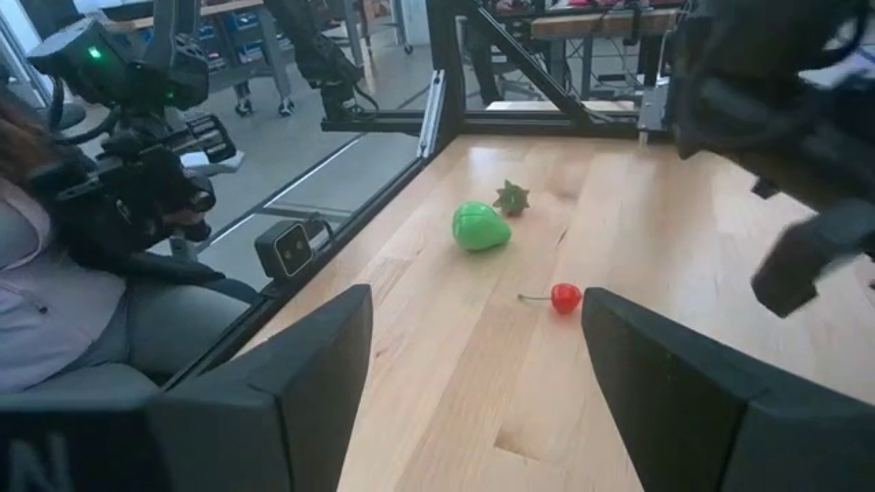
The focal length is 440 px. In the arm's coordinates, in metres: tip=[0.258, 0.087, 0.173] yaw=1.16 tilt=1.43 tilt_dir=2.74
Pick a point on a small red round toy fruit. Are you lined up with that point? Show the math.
Small red round toy fruit: at (566, 295)
Going straight down, the gripper lands: below the image
Error right in the image ≈ 0.080 m
Error up in the image ≈ 0.210 m
Image right, in the arm's axes = (cos(yaw), sin(yaw)) = (cos(1.16), sin(1.16)) = (0.399, 0.917)
Image up, in the arm's axes = (-sin(yaw), cos(yaw)) = (-0.917, 0.399)
Move = error right × image right + error up × image up = 0.080 × (0.399, 0.917) + 0.210 × (-0.917, 0.399) = (-0.161, 0.157) m
New position = tip + move = (0.258, 0.087) + (-0.161, 0.157) = (0.097, 0.244) m
Length of the move = √((-0.161)² + 0.157²) = 0.225 m
Lined up (within 0.02 m)? 0.225 ≥ 0.02, so no
